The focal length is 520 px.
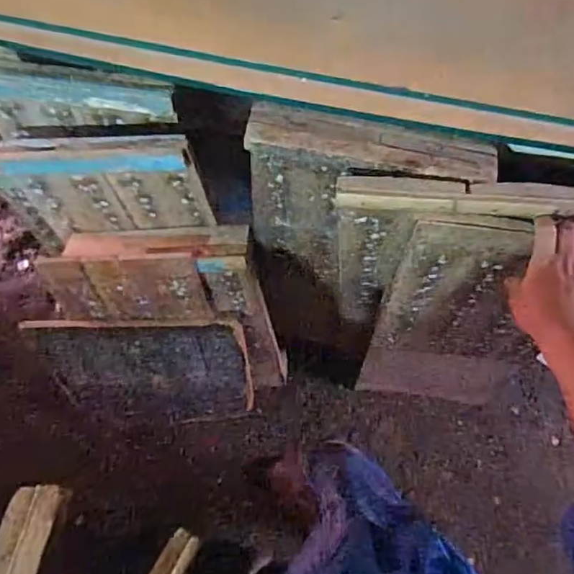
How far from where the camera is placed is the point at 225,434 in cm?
127.0

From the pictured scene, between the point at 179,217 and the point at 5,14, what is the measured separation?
0.380 meters

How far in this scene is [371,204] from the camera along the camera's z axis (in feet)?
2.030

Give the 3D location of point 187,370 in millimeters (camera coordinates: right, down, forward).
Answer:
(-193, 158, 1116)

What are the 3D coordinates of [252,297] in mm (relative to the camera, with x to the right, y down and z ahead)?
(-57, 11, 974)

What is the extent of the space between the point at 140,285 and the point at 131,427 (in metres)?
0.411

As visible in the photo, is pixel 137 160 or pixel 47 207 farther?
pixel 47 207

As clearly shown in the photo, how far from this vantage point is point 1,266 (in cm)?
146.9

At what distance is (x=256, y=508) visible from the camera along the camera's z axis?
1.293m

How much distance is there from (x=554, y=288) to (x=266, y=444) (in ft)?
2.994

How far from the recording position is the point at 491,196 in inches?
23.62

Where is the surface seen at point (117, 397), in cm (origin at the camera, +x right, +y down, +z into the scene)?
(-34.3, 21.8, 117.5)

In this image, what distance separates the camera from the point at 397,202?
0.612 m

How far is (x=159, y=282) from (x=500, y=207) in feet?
1.879

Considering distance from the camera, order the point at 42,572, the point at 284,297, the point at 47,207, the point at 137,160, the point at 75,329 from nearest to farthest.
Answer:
the point at 42,572, the point at 137,160, the point at 47,207, the point at 75,329, the point at 284,297

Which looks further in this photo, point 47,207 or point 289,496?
point 289,496

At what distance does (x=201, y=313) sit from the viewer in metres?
0.985

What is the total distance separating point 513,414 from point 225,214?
31.99 inches

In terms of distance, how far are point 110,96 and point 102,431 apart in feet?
2.374

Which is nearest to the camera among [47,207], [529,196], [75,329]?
[529,196]

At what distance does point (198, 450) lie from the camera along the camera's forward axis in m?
1.247

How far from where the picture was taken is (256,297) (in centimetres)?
97.6

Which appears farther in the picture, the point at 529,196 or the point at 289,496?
the point at 289,496
